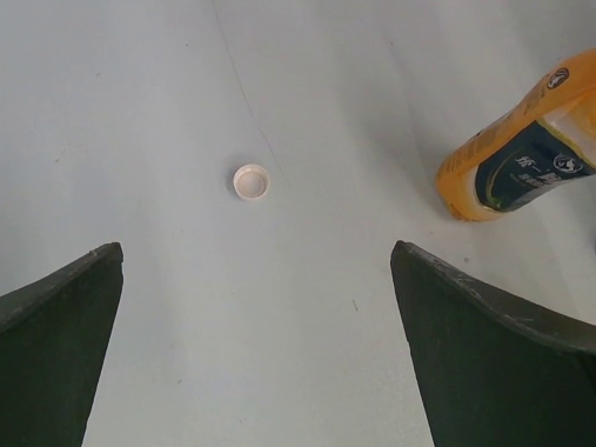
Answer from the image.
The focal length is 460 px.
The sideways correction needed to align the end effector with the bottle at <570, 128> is 0.173 m to the right.
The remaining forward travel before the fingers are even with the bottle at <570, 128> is 0.109 m.
